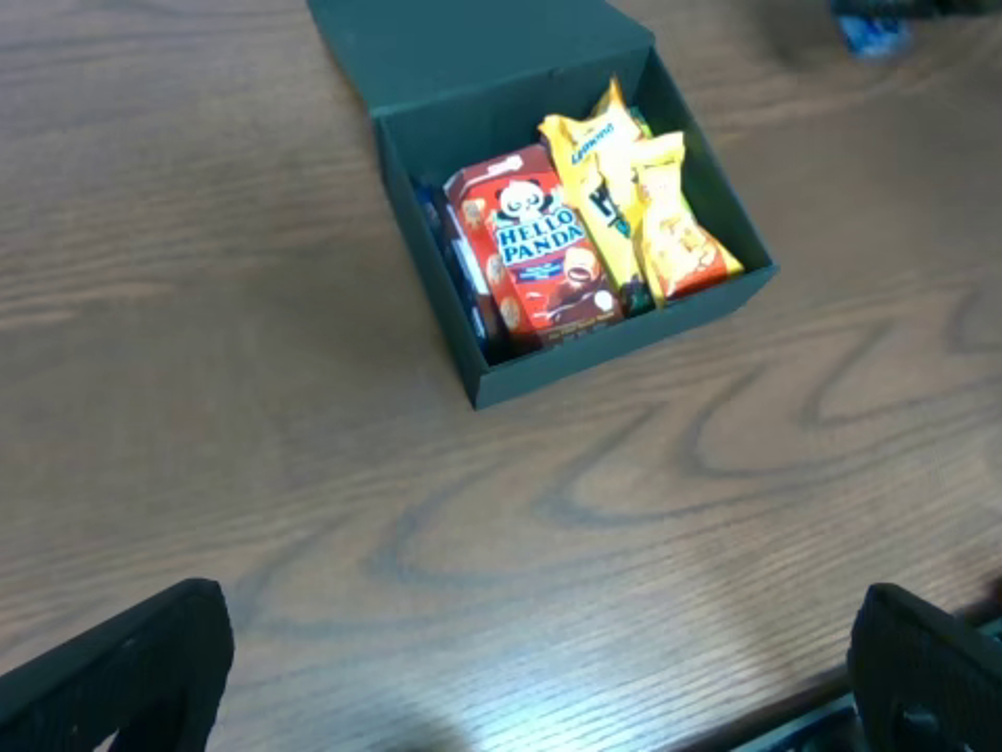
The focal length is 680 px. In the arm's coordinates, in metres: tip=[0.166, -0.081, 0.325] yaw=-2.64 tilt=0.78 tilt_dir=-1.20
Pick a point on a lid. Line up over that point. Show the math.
Lid: pixel (420, 49)
Spot straight below the gripper: (461, 602)
Offset right in the image ~ -0.044 m
Offset up in the image ~ 0.350 m
Image right, in the arm's axes = (cos(yaw), sin(yaw)) = (cos(-2.64), sin(-2.64)) = (-0.877, -0.481)
Image up, in the arm's axes = (-sin(yaw), cos(yaw)) = (0.481, -0.877)
Move = offset right * image right + offset up * image up = -0.044 * (-0.877, -0.481) + 0.350 * (0.481, -0.877) = (0.207, -0.286) m
New position = tip + move = (0.166, -0.081) + (0.207, -0.286) = (0.373, -0.367) m
Length of the move = sqrt(0.207**2 + (-0.286)**2) = 0.353 m
Lined up before moving (within 0.02 m)? 0.353 >= 0.02, so no
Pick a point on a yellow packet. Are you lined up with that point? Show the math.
Yellow packet: pixel (685, 260)
Spot straight below the gripper: (461, 602)
Offset right in the image ~ 0.131 m
Offset up in the image ~ 0.208 m
Image right, in the arm's axes = (cos(yaw), sin(yaw)) = (cos(-2.64), sin(-2.64)) = (-0.877, -0.481)
Image up, in the arm's axes = (-sin(yaw), cos(yaw)) = (0.481, -0.877)
Move = offset right * image right + offset up * image up = 0.131 * (-0.877, -0.481) + 0.208 * (0.481, -0.877) = (-0.015, -0.245) m
New position = tip + move = (0.166, -0.081) + (-0.015, -0.245) = (0.151, -0.326) m
Length of the move = sqrt((-0.015)**2 + (-0.245)**2) = 0.245 m
Lined up (within 0.02 m)? 0.245 >= 0.02, so no
